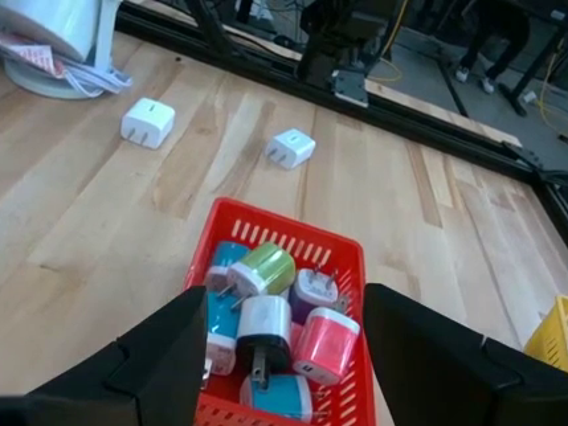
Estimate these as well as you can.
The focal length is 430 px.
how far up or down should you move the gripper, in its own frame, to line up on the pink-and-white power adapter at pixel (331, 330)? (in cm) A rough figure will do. Down 8 cm.
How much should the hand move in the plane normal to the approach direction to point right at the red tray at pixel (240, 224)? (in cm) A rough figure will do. Left 2 cm / down 5 cm.
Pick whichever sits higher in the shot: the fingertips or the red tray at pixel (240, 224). The red tray at pixel (240, 224).
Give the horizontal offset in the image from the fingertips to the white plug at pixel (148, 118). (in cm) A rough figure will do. Left 11 cm.
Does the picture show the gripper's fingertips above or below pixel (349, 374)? Above.
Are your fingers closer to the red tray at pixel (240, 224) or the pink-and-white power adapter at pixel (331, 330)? The pink-and-white power adapter.
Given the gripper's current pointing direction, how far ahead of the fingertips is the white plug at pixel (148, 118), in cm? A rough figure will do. About 33 cm.
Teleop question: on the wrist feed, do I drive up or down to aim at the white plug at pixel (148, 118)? Up.
